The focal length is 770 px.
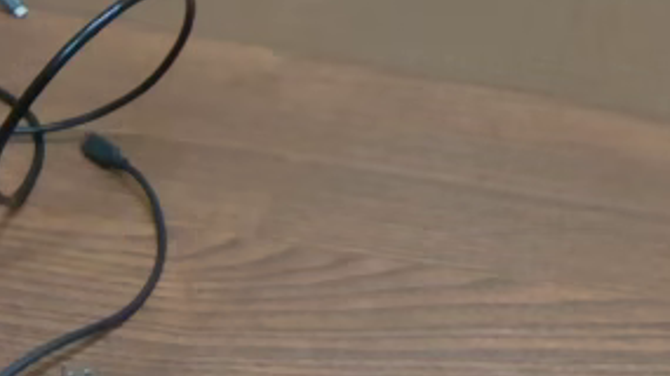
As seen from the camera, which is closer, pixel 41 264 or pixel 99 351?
pixel 99 351

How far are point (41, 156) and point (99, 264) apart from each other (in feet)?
0.33

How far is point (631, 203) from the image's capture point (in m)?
0.49

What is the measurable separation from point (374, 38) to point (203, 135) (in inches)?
7.38

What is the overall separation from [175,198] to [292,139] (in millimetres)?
99

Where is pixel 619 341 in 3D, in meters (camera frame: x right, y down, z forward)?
(0.143, 0.077, 0.370)

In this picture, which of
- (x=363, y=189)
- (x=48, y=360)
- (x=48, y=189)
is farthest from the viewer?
(x=363, y=189)

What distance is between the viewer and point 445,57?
61.4 centimetres

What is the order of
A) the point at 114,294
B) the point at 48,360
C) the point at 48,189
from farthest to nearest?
the point at 48,189, the point at 114,294, the point at 48,360

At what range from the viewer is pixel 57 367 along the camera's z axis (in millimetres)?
319

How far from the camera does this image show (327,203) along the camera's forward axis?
17.44 inches

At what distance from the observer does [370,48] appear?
0.61m

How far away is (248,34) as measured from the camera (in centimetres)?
61.8

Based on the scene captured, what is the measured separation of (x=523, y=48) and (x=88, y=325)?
0.41m

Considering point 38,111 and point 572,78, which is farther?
point 572,78

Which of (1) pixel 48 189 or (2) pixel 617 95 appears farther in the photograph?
(2) pixel 617 95

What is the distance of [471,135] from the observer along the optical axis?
54.0cm

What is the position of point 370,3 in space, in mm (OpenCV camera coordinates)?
(29, -144, 597)

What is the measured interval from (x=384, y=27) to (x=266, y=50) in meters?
0.10

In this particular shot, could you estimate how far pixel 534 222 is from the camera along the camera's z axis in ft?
1.49

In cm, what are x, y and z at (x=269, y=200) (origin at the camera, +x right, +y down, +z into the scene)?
(-3.5, 0.7, 43.8)

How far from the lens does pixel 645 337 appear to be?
1.234 ft

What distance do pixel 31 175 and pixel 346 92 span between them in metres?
0.23
